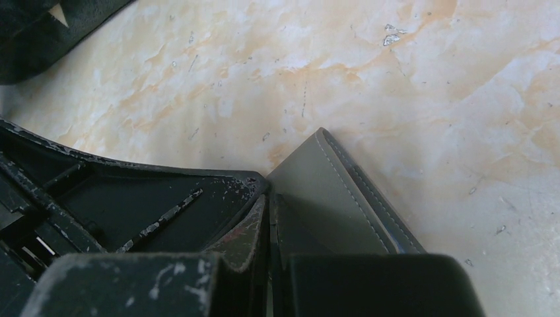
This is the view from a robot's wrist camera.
What is the distance between the camera and the surface at (x=470, y=78) in millimetres?

It's 126 mm away.

What is the distance between the camera and the surface at (x=133, y=185) in millimetres?

It's 127 mm away.

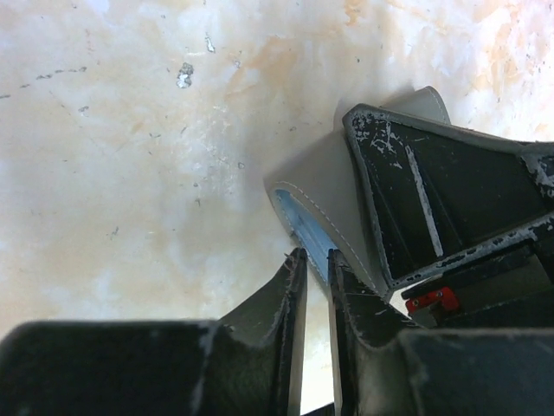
What is the distance between the camera and the surface at (x=545, y=103) in millimetres?

It's 267 mm away.

What is the distance between the camera and the surface at (x=252, y=313) in millimetres?

It's 85 mm away.

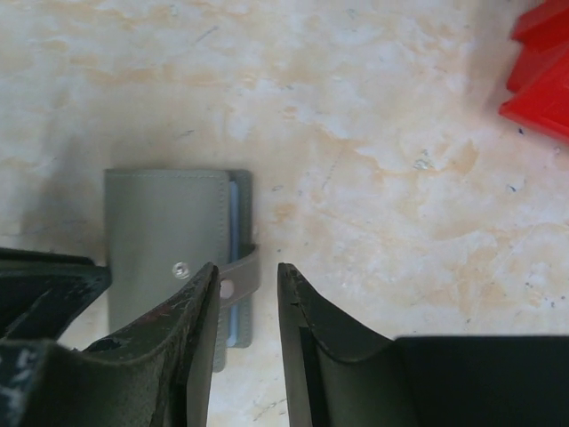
What is the distance between the camera and the surface at (x=511, y=84) in millimetres?

It's 229 mm away.

What is the distance between the camera and the surface at (x=110, y=36) in millimetres?

It's 209 mm away.

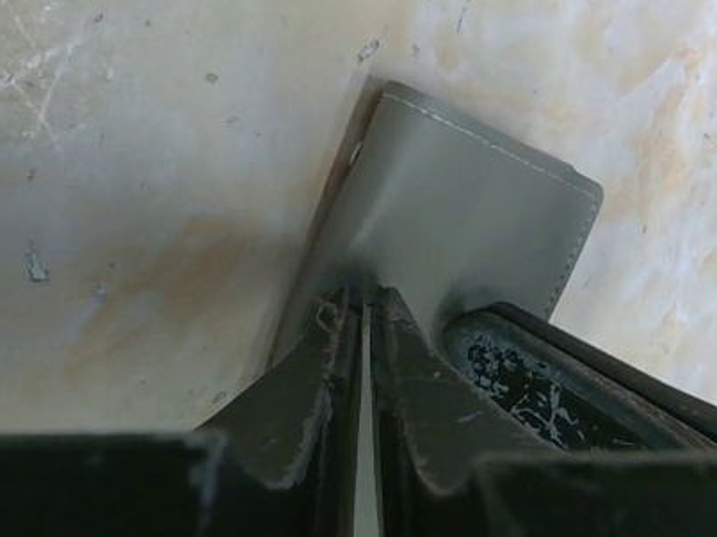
What is the distance between the camera and the surface at (x=408, y=168) in millimetres?

It's 151 mm away.

What is the distance between the camera and the surface at (x=490, y=427) in millimetres?

It's 85 mm away.

